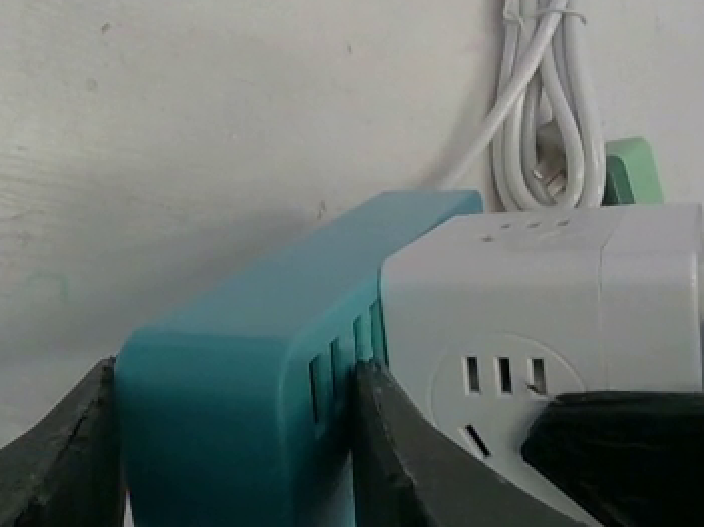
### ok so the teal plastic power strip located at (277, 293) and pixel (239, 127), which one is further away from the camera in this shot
Pixel (239, 127)

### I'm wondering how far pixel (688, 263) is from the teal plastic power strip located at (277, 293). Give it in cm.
About 7.1 cm

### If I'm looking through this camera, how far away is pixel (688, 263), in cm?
About 13.6 cm

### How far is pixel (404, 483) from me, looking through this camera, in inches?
About 3.6 in

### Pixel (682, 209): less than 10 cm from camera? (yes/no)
No

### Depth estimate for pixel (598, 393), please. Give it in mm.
About 144 mm

